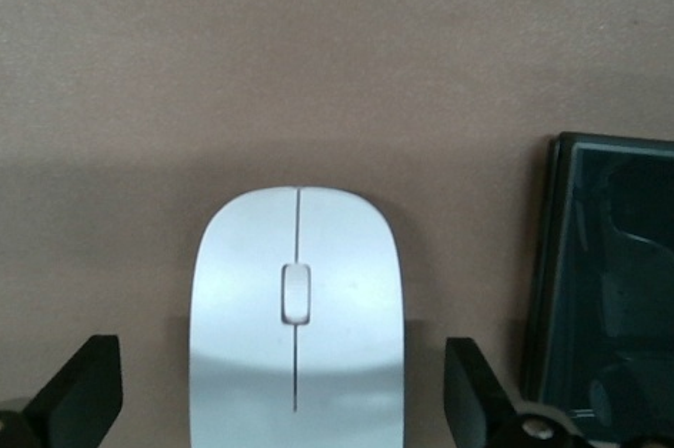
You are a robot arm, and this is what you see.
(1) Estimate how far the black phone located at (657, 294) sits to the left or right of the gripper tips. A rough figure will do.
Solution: right 10 centimetres
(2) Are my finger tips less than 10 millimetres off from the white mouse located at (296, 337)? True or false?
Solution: false
